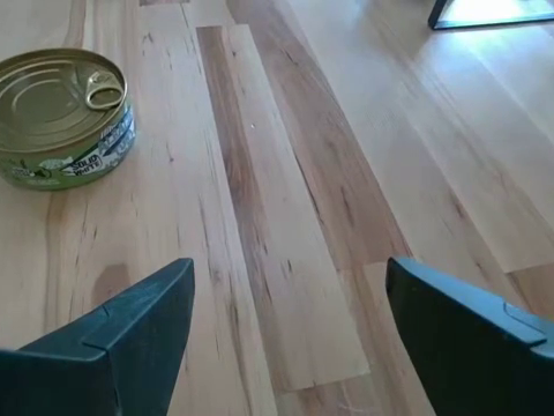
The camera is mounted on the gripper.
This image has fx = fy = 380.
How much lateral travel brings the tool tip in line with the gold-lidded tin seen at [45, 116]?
Approximately 12 cm to the left.

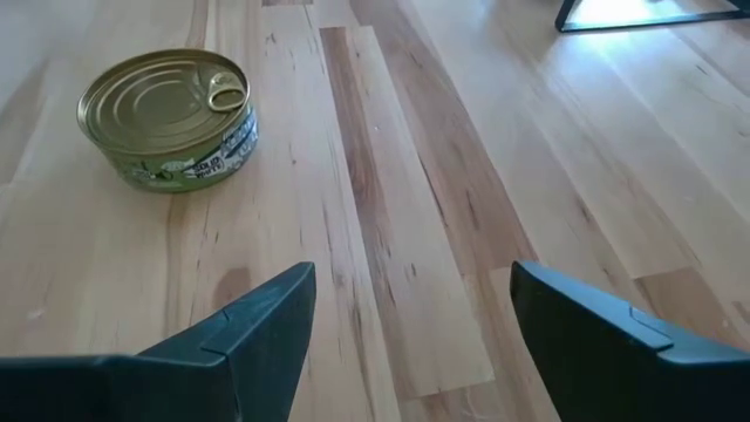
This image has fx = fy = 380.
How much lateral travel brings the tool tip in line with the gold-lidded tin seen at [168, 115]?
Approximately 12 cm to the left.

